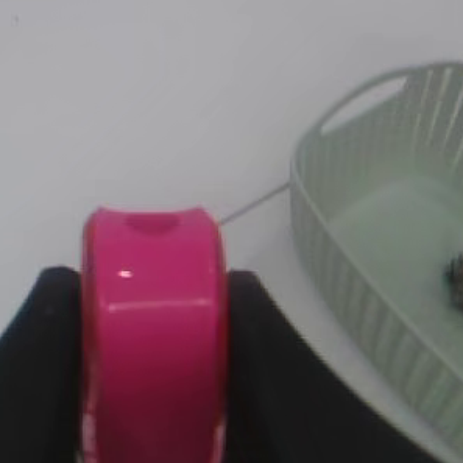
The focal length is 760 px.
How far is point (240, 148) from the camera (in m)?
0.55
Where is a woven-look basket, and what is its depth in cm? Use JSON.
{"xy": [437, 162], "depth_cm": 51.2}
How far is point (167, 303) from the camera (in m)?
0.10
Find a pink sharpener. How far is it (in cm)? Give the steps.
Pixel: (153, 267)
Endpoints: (84, 367), (225, 367)
Size in the image = 225 - 84 = 141 px
Real size ≈ 1.9 cm
Distance from the camera = focal length * real size / size in the image = 760 * 1.9 / 141 = 10.2 cm
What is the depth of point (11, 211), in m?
0.52
